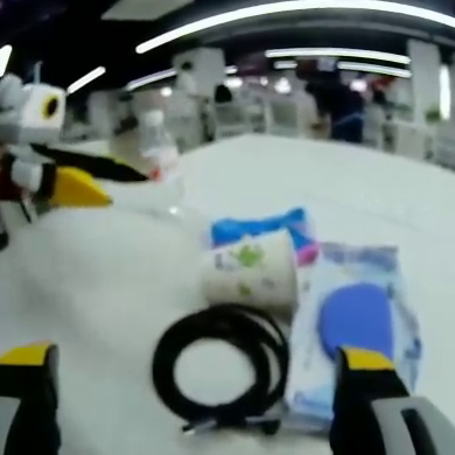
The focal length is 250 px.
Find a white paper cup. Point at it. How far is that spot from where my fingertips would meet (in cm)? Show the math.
Where the fingertips would meet: pixel (212, 341), depth ≈ 12.8 cm
White paper cup: pixel (252, 271), depth ≈ 19.9 cm
Forward = object depth − fingertip depth = 19.9 − 12.8 = 7.1 cm
Right of the fingertips ≈ 3.9 cm
Down from the fingertips ≈ -3.0 cm
Total distance = √(forward² + right² + down²) = √(7.1² + 3.9² + (-3.0)²) = 8.6 cm
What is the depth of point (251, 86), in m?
2.956
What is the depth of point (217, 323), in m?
0.206
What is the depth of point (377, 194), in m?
0.399
